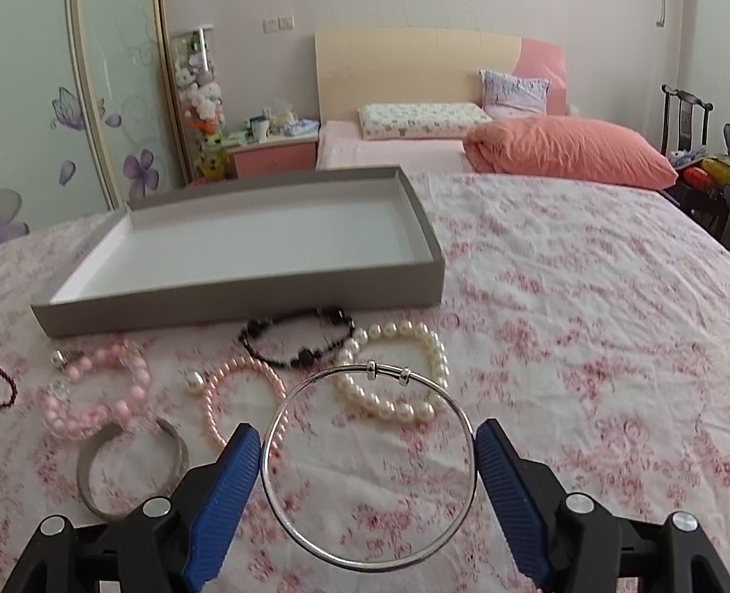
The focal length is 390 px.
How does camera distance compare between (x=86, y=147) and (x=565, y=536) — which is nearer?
(x=565, y=536)

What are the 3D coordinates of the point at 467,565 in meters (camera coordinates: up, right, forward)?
(-0.106, 0.041, 0.124)

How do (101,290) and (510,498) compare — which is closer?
(510,498)

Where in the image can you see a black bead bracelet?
(298, 335)

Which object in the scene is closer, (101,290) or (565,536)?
(565,536)

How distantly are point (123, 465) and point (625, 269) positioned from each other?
0.40 m

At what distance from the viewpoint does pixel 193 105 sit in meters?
1.83

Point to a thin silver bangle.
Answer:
(370, 468)

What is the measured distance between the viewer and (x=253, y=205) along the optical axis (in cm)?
41.3

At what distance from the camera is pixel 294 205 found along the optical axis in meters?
0.41

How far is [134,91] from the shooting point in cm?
151.9

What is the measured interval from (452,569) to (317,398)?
112 millimetres

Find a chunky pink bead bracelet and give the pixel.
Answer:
[99, 399]

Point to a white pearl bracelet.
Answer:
(387, 409)

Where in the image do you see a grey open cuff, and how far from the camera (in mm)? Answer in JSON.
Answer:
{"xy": [130, 468], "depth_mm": 163}

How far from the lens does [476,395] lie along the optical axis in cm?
19.7

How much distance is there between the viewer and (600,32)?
1770 millimetres

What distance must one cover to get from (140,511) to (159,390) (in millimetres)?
166

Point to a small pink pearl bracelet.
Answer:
(238, 399)

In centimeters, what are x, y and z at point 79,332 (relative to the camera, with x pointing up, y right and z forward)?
(-2.3, -22.9, 25.0)

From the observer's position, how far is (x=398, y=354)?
8.83 inches

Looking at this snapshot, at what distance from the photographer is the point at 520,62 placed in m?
1.89

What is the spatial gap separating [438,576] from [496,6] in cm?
257.3
